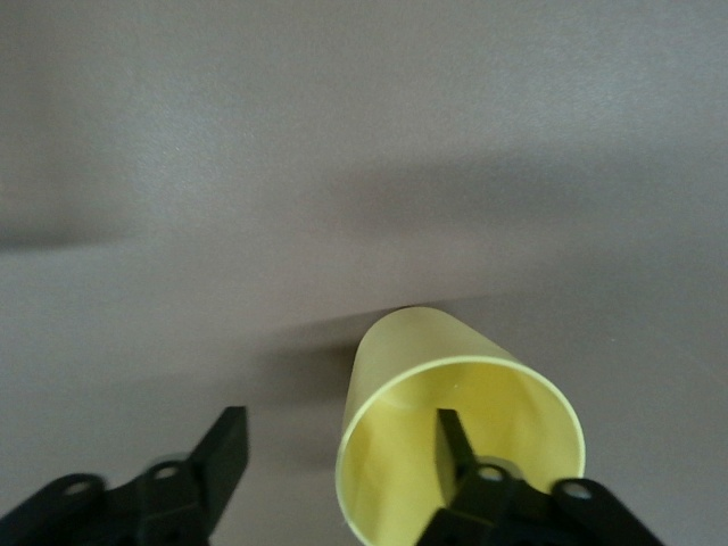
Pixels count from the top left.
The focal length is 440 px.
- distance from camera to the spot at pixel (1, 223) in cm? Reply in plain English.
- It's roughly 18.4 cm from the lens.
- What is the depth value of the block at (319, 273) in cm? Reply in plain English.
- I'd need a view that shows the block, and this one doesn't.
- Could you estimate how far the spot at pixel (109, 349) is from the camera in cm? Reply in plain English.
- Close to 19.9 cm.
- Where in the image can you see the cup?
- (410, 364)
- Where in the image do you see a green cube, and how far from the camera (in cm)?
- There isn't a green cube in this view.
